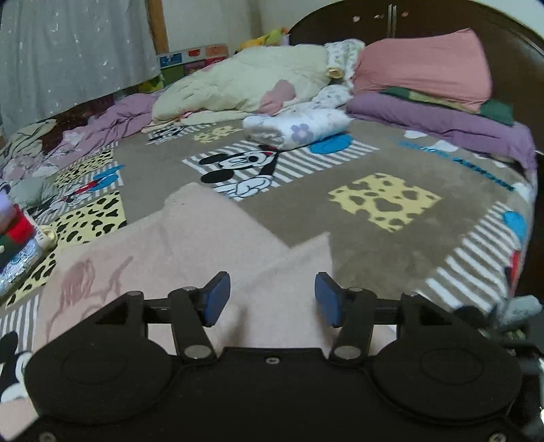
Prompt: I wonder if the spot at pixel (141, 130) is further away from the camera than the pink sweater at (163, 252). Return a boolean.
Response: true

Prompt: I wonder if the spot at pixel (113, 216) is further away from the camera than the spot at pixel (241, 109). Return a boolean.
Response: false

Prompt: I wonder if the spot at pixel (75, 106) is further away from the camera than the cartoon-print blanket at (381, 163). Return a boolean.
Response: true

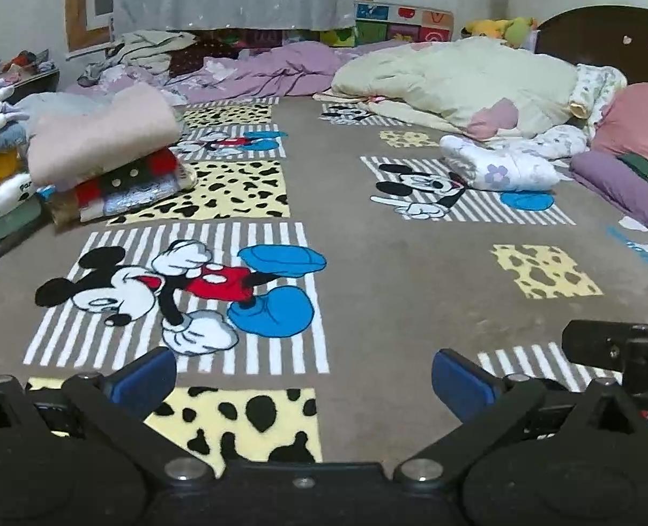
Prompt: I wonder if the brown cartoon-print blanket at (389, 279) is further away from the camera than the cream quilt at (459, 81). Return a boolean.
Response: false

Prompt: I wonder if the spot at pixel (498, 359) is further away from the camera than the folded pink garment at (105, 134). Return a boolean.
Response: false

Prompt: I wonder if the spot at pixel (373, 85) is further away from the camera than the spot at pixel (601, 392). Return a boolean.
Response: true

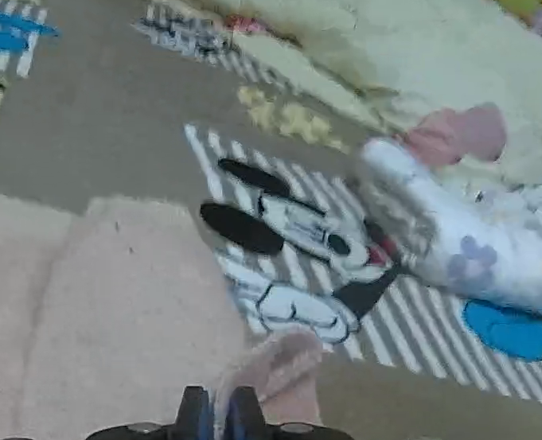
Prompt: I wonder if the spot at pixel (397, 299) is further away from the camera than the patterned bedspread at (95, 102). Return a boolean.
Response: false

Prompt: I wonder if the spot at pixel (398, 91) is further away from the camera than the spot at pixel (22, 219). Return a boolean.
Response: true

Prompt: I wonder if the spot at pixel (87, 331) is further away from the camera than the spot at pixel (249, 371). Return a boolean.
Response: true

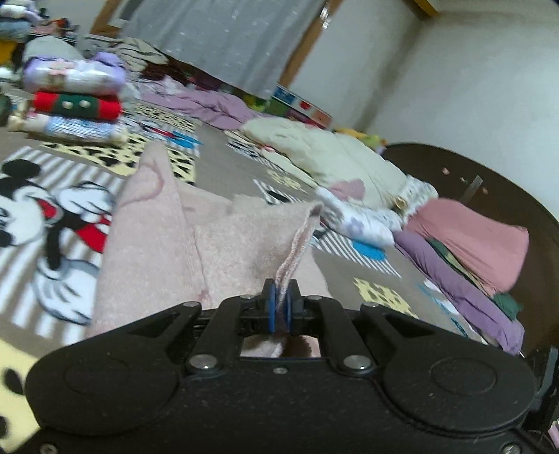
Prompt: I wonder if the cream quilt at (324, 153) is further away from the camera than the spot at pixel (357, 73). Return a boolean.
Response: false

Prompt: I wonder if the dark headboard at (489, 182) is further away from the camera than the spot at pixel (154, 36). Return a boolean.
Response: false

Prompt: I wonder if the spot at pixel (193, 108) is further away from the camera than the spot at pixel (110, 405). Return a boolean.
Response: true

